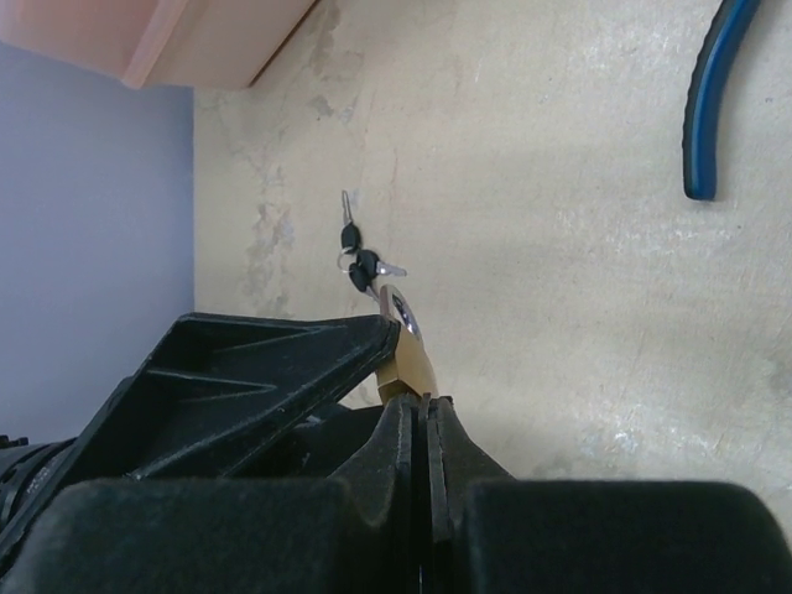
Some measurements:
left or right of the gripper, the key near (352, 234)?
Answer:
I'd say left.
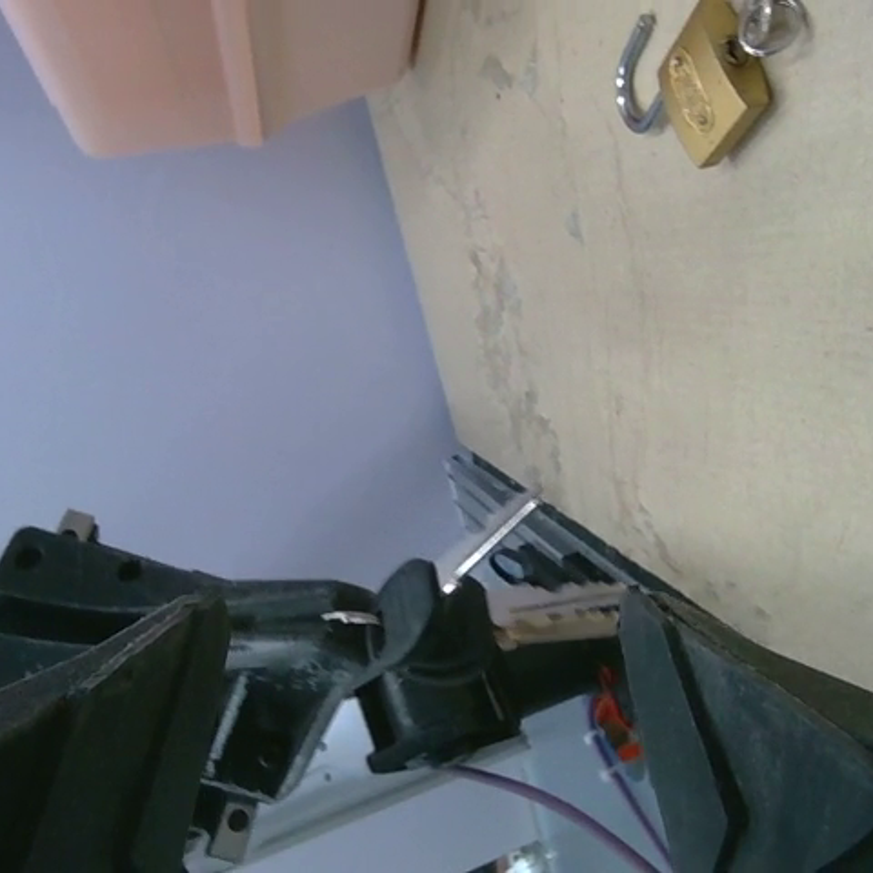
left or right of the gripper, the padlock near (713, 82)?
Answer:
I'd say right.
